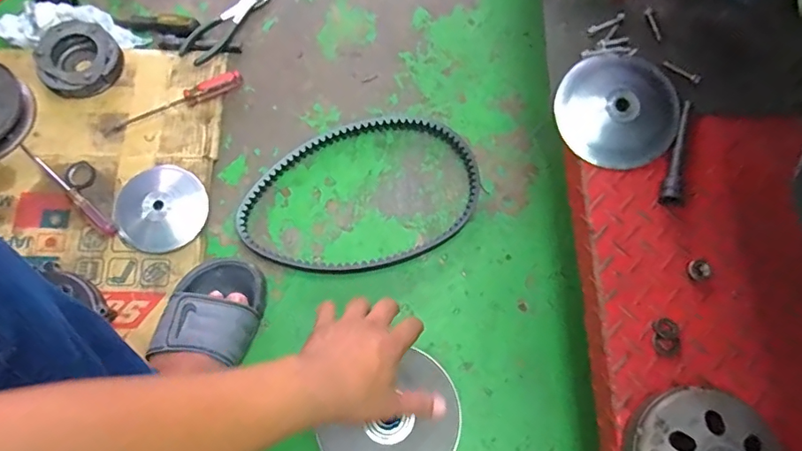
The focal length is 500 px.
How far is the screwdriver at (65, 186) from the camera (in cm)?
68.9
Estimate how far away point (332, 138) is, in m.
0.682
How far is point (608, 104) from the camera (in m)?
0.545
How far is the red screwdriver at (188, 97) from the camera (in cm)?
72.7
